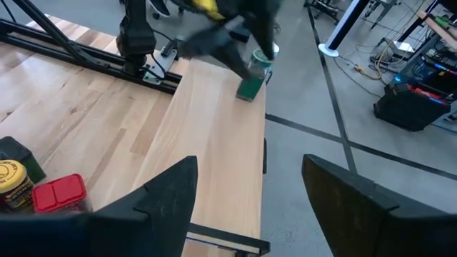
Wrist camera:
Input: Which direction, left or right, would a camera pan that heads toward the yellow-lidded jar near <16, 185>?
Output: left
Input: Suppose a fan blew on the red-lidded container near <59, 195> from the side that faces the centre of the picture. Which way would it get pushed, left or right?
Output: left
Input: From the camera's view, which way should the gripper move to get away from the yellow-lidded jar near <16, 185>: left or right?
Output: right
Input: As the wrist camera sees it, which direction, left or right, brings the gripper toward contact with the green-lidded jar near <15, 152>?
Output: left
